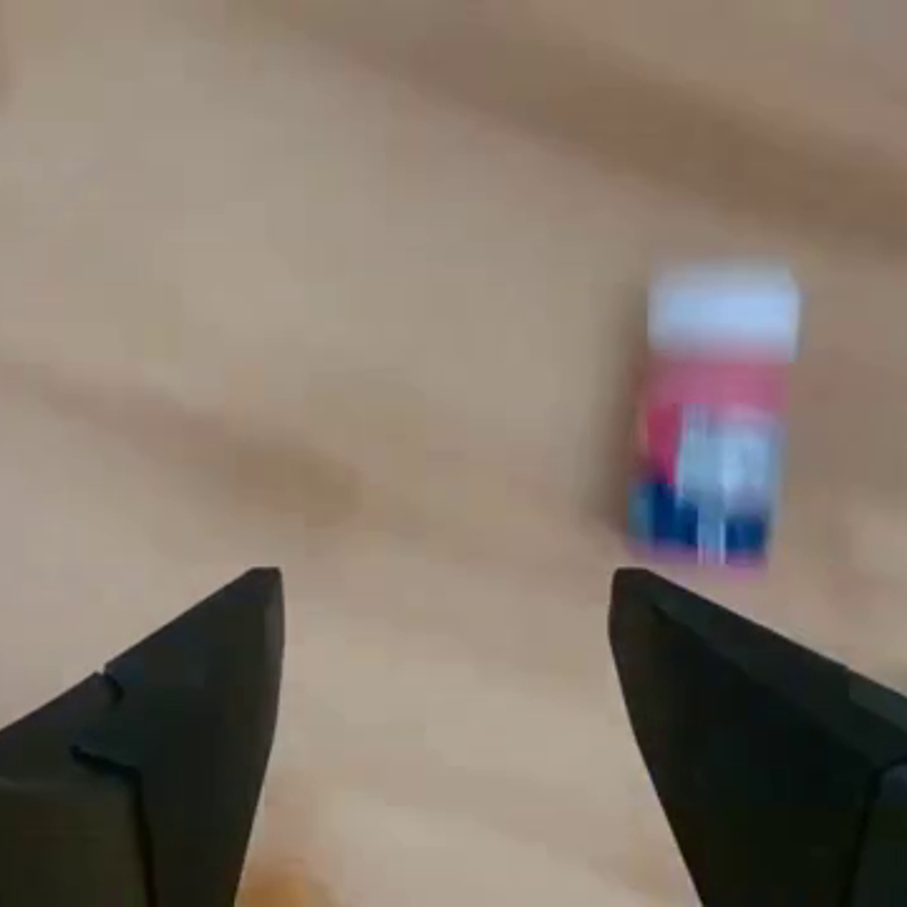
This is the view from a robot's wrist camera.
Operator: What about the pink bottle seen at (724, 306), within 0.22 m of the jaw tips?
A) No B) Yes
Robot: B)
